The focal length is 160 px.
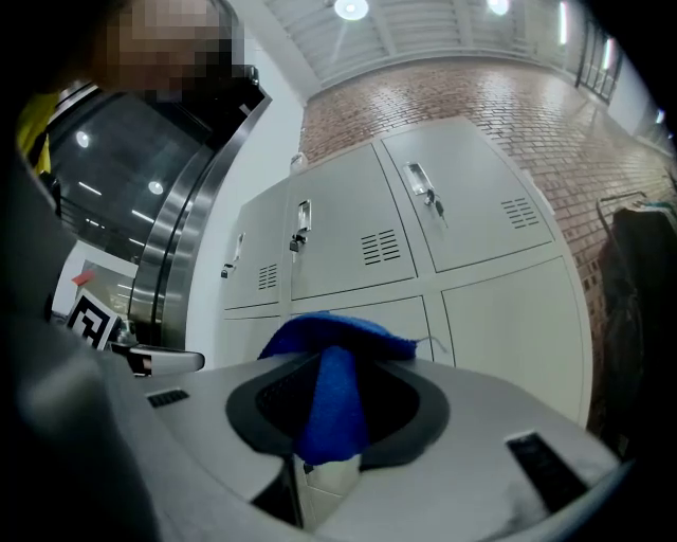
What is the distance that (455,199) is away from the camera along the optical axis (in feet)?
0.82

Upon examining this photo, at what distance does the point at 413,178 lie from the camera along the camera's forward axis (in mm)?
300

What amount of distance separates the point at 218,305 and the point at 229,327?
0.12 meters

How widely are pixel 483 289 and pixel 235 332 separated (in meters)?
0.57

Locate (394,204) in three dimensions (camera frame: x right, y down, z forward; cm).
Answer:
(11.0, -13.0, 30.0)

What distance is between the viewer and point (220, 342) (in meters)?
0.41

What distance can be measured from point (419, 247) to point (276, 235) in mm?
362

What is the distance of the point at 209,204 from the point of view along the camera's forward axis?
50.0 cm

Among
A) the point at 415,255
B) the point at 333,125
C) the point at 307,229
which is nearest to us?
the point at 415,255

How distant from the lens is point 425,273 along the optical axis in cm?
24.0

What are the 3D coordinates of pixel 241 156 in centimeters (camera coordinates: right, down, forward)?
(-53.5, -62.0, 68.7)

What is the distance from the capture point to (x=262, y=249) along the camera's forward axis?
43.7 cm

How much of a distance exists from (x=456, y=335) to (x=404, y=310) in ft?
0.29

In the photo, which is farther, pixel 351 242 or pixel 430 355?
pixel 351 242

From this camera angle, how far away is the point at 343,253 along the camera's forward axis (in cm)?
31.7

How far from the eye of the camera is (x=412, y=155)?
0.32 metres

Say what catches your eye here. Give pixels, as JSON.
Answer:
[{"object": "brick wall", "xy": [498, 96]}, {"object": "blue cloth", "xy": [329, 342]}]

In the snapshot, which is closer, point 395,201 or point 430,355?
point 430,355
